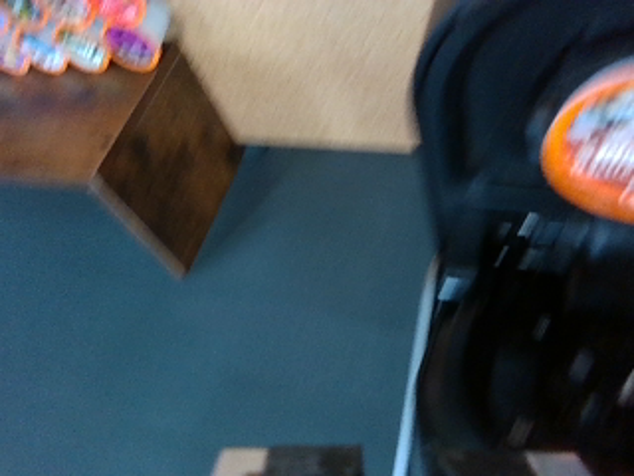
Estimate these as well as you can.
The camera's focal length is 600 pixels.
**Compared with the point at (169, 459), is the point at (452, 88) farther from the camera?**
No.

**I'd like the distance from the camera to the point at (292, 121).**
Its depth is about 0.610m.

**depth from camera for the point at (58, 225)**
Estimated at 0.651m.

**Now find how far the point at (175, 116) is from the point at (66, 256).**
Approximately 0.193m.

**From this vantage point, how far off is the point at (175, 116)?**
0.561m or so.

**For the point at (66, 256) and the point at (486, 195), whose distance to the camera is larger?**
The point at (66, 256) is further.

